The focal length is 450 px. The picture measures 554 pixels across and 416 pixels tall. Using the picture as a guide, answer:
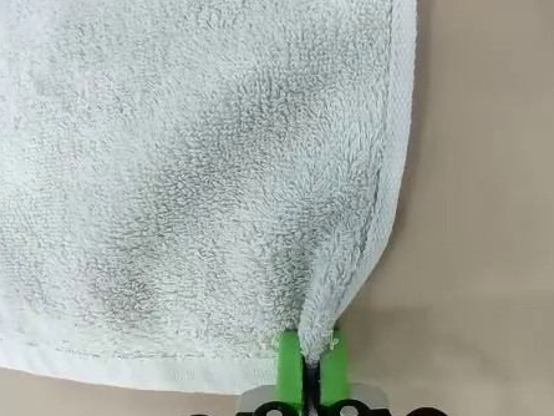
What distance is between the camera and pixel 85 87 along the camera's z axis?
0.457 ft

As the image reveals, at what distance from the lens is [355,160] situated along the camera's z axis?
0.132 m

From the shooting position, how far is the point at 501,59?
0.387 ft

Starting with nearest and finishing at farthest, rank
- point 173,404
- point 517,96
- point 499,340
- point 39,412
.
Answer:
1. point 517,96
2. point 499,340
3. point 173,404
4. point 39,412

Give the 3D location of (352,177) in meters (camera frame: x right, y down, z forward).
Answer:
(0.023, -0.009, 0.134)

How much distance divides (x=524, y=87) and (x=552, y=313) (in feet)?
0.259

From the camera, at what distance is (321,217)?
0.454 feet

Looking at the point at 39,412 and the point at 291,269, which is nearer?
the point at 291,269

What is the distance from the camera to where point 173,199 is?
14.4 centimetres

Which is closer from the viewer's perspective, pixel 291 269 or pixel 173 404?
pixel 291 269

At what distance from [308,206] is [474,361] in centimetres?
8.3

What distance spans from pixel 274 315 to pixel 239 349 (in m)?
0.020

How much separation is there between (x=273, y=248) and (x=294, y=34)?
2.60 inches

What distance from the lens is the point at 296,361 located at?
0.129 m

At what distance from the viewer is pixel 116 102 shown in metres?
0.139

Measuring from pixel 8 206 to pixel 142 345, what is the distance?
0.077m

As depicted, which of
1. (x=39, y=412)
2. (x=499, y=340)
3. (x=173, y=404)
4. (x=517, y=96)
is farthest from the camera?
(x=39, y=412)

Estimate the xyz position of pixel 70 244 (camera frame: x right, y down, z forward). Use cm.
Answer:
(-7.6, 1.3, 15.5)

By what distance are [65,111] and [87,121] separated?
0.010 meters

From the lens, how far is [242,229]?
14.4 centimetres

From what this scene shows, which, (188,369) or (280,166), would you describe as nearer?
(280,166)

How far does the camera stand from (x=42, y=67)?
0.140 m

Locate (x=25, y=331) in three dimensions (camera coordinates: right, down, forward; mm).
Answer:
(-113, 53, 175)
